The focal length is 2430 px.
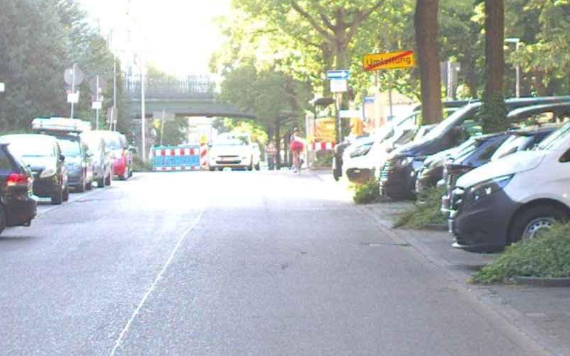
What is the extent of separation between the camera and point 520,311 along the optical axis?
20.1 meters

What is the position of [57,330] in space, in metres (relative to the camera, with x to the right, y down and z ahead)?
(-1.71, 1.14, 18.21)

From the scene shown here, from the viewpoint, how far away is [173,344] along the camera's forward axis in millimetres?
16934

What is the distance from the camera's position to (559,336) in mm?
17478

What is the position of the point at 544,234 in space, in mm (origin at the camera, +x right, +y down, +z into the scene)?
(2600, 564, 24244)

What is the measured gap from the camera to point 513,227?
2471 centimetres

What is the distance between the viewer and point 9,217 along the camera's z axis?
112 feet

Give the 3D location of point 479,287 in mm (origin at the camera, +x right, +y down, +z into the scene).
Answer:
(1826, 1028, 22796)

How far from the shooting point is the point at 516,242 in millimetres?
24849

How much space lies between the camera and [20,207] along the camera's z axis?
3403cm

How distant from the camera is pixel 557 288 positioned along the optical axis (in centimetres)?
2185

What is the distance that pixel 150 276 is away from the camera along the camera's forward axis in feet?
79.6
